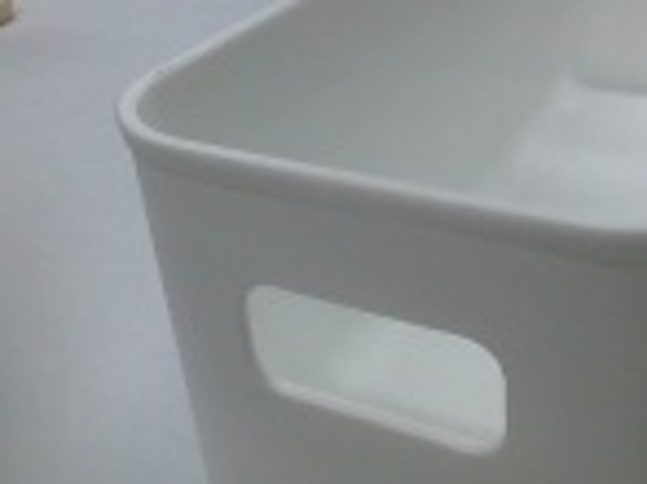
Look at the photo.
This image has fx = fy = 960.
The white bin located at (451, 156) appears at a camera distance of 284 millimeters.
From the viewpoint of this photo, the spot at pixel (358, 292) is 135 millimeters away.
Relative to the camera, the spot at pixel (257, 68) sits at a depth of 184 millimeters.
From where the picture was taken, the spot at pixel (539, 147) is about 339 millimeters away.
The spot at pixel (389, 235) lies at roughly 126 millimeters from the camera.
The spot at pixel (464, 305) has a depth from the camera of 127 millimeters.
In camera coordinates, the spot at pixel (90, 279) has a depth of 290 millimeters.
